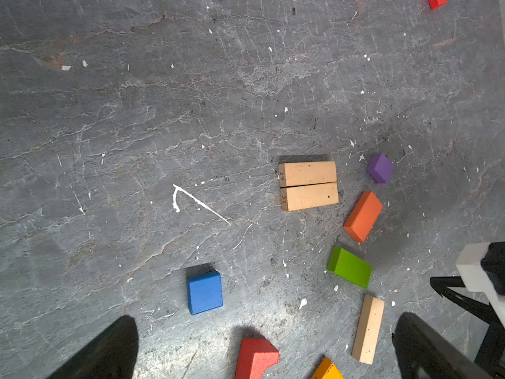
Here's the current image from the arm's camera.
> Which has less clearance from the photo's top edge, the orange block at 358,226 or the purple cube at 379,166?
The purple cube
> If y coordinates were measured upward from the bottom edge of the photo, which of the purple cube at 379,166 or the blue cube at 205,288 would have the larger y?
The purple cube
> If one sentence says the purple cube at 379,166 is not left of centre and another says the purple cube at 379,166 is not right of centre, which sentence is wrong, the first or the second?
The second
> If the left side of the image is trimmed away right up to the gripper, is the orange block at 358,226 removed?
No
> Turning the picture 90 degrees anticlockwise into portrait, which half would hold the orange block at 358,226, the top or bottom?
Top
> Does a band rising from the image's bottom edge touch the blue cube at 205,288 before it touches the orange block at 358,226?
Yes
